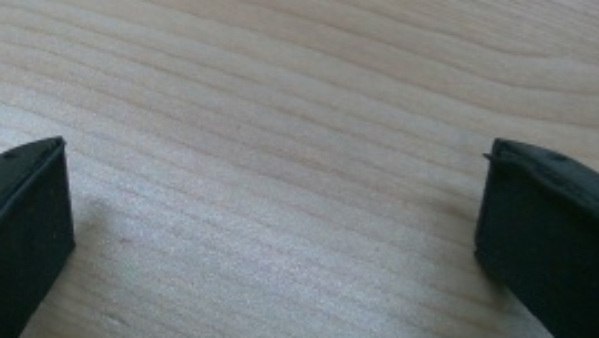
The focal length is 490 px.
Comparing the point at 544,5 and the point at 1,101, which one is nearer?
the point at 1,101

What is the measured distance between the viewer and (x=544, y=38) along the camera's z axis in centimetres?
13.3

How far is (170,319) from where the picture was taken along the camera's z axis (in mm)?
95

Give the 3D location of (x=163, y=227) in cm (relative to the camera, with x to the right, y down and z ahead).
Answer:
(-2.9, 1.3, 10.2)

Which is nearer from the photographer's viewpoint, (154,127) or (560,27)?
(154,127)

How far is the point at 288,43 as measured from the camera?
0.12 meters

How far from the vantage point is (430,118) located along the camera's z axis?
120mm

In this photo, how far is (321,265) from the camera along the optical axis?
10.3 cm

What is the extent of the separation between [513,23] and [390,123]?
4.7 cm

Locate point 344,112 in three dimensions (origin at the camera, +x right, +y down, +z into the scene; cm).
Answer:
(1.0, -1.4, 11.8)

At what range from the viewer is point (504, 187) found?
0.09 m

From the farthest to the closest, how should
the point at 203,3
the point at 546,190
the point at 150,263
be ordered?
the point at 203,3 > the point at 150,263 > the point at 546,190

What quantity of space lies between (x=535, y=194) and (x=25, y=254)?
3.03 inches

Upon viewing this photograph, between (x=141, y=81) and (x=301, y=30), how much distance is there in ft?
0.14

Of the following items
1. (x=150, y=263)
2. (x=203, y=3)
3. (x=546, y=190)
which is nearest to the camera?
(x=546, y=190)

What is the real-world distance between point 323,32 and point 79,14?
0.214 ft

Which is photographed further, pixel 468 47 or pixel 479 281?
pixel 468 47

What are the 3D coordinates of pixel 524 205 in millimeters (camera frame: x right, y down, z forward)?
(35, 5, 82)

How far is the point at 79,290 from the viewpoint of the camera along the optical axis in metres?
0.10

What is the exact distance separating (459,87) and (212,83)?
61 millimetres

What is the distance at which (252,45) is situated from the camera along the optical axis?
12.2 centimetres

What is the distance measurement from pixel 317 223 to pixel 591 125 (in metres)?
0.07

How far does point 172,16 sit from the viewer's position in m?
0.12
